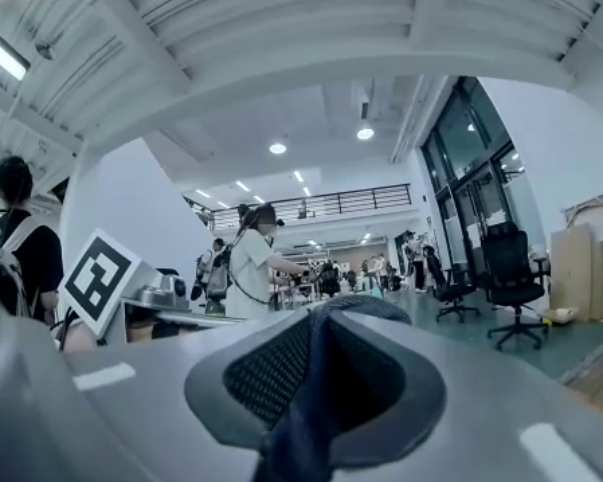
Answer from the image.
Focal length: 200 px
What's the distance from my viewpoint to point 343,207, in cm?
It's roughly 642.0 cm from the lens.
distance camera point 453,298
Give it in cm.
The camera is 255.1 cm from point 453,298.
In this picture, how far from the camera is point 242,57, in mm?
It's roughly 1181 mm from the lens.
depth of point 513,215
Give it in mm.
The camera is 2494 mm from point 513,215.
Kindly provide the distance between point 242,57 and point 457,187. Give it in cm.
approx 523.2 cm
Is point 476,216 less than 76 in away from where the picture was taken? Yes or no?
no
